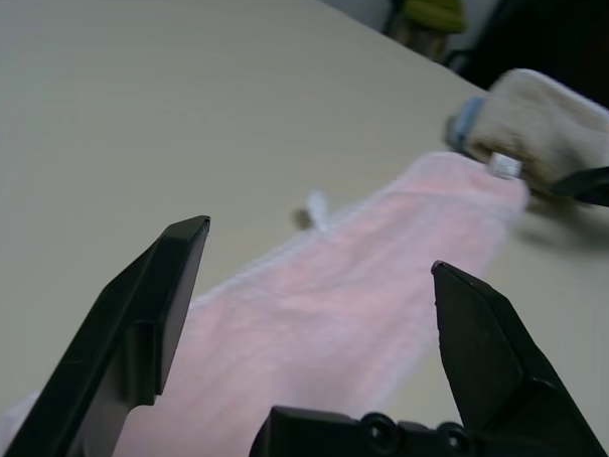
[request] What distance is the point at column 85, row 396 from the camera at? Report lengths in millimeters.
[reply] 61
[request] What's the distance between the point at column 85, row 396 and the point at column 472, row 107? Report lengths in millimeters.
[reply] 486
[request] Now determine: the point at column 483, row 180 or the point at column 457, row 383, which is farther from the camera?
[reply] point at column 483, row 180
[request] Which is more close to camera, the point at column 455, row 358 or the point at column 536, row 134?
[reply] point at column 455, row 358
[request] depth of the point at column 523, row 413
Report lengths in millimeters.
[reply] 82
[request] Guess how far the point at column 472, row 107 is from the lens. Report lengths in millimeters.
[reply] 457
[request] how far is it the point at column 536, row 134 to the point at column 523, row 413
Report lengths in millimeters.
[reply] 401
